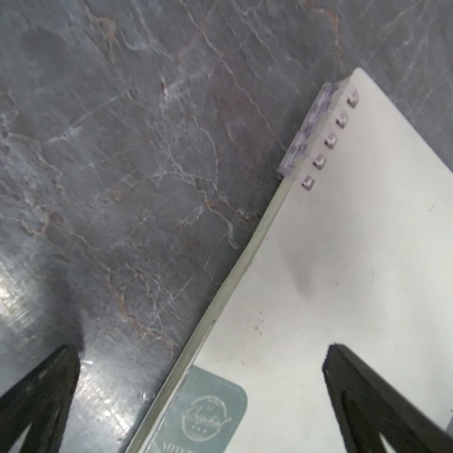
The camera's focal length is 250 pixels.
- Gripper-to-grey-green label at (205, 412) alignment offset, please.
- Right: 0.3 cm; down: 3.2 cm.
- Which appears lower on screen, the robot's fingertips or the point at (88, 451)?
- The point at (88, 451).
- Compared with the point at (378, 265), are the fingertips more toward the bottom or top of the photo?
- Bottom.
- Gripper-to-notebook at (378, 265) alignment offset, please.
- Right: 9.0 cm; up: 1.3 cm.
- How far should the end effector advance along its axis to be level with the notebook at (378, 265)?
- 4.0 cm.
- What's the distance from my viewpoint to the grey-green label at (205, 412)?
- 11.0 cm.
